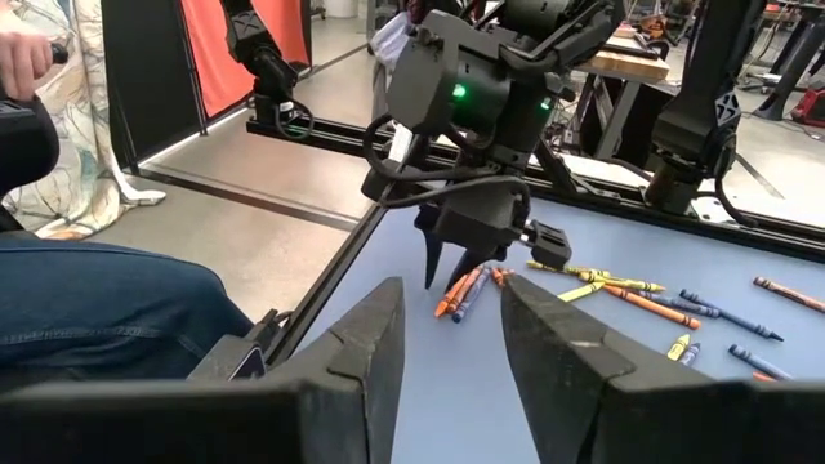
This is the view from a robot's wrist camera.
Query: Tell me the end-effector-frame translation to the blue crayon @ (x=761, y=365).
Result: right 301 millimetres / down 186 millimetres / forward 206 millimetres
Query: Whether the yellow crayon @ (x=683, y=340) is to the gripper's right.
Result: yes
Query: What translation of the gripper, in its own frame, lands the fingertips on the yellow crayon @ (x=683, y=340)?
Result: right 242 millimetres / down 174 millimetres / forward 226 millimetres
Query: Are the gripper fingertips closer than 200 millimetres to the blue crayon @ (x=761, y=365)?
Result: no
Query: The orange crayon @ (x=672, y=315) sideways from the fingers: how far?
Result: right 247 millimetres
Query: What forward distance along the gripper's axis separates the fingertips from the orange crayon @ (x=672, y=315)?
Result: about 256 millimetres
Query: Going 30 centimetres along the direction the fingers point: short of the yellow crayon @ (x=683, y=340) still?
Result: no
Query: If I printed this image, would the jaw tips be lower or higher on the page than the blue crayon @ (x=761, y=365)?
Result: higher
